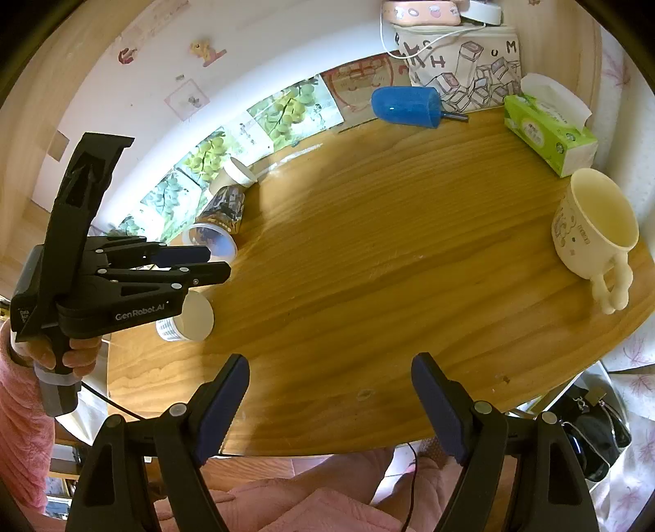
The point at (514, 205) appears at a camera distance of 9 in.
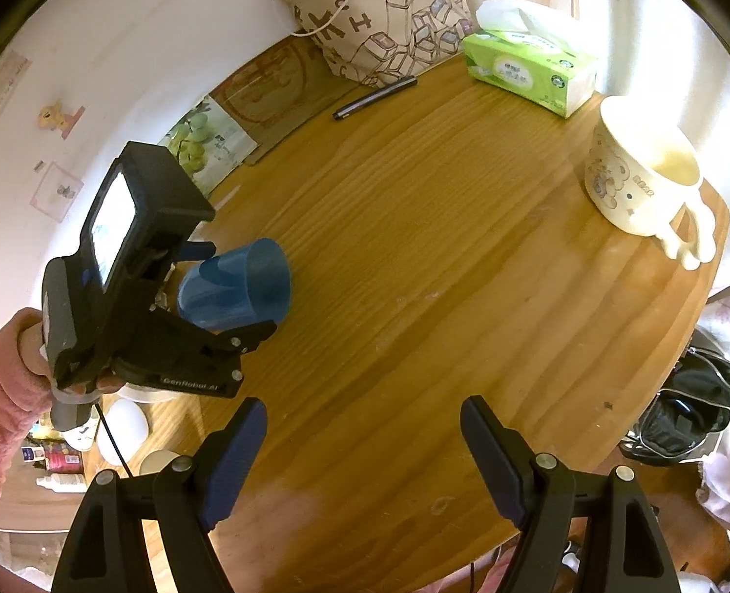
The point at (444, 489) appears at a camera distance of 7 in.
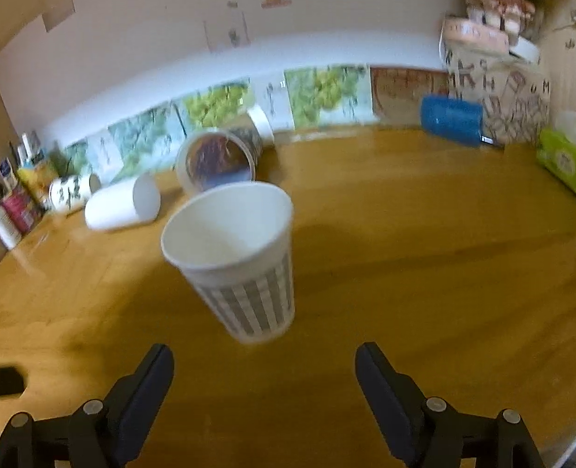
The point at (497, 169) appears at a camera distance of 12 in.
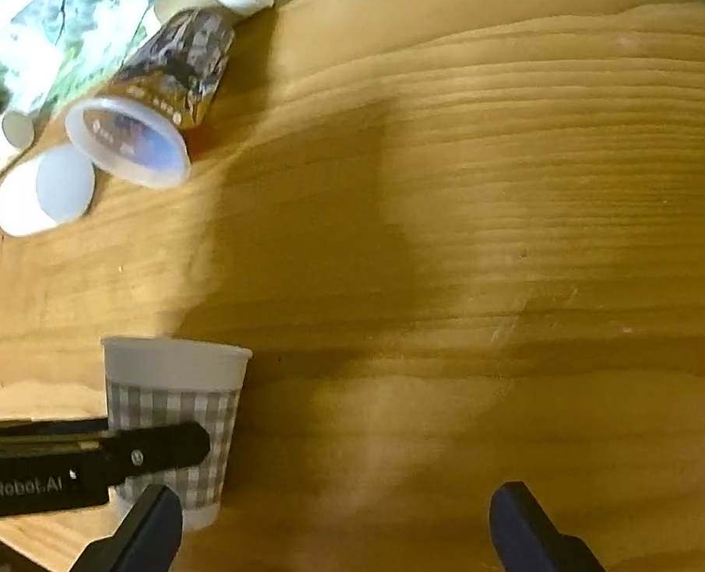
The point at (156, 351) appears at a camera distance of 7 in.
